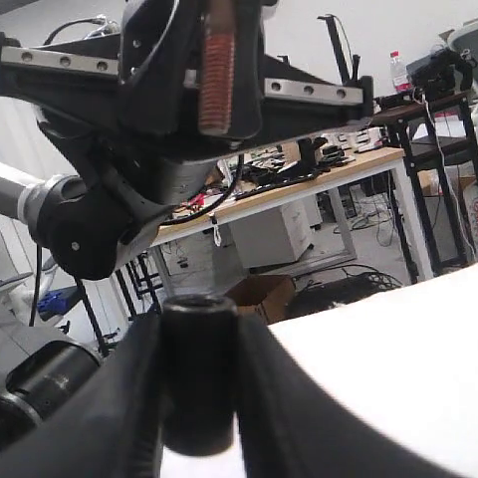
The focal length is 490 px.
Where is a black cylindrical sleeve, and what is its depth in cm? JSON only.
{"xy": [198, 399], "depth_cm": 10.5}
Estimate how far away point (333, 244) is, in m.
3.22
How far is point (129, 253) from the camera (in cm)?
34.8
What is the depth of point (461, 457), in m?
0.39
